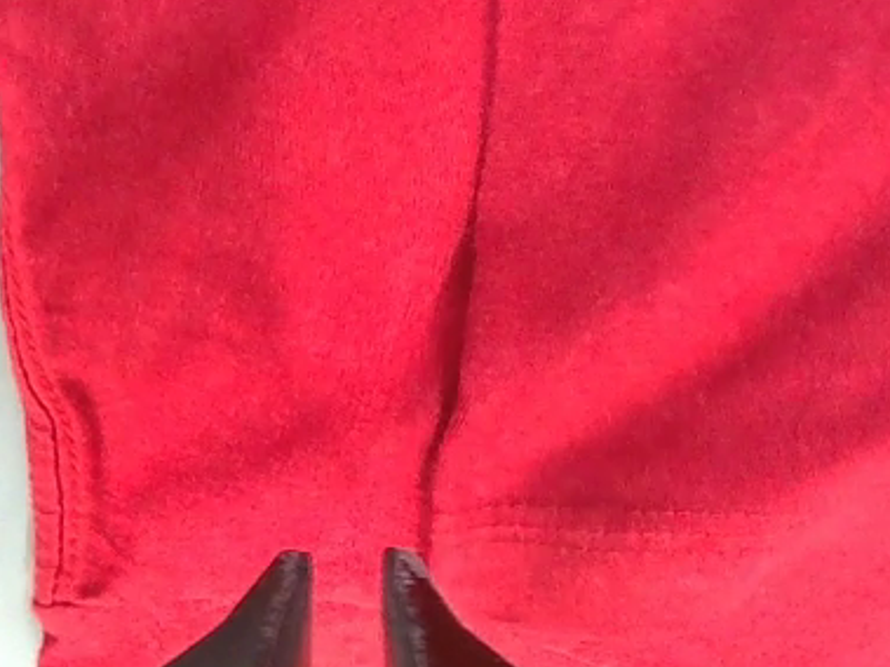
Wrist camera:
the red cloth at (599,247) lateral position vs fingertips: Right: 1.6in.
forward distance from the jaw tips along the tool axis to the red cloth: 1.5in.
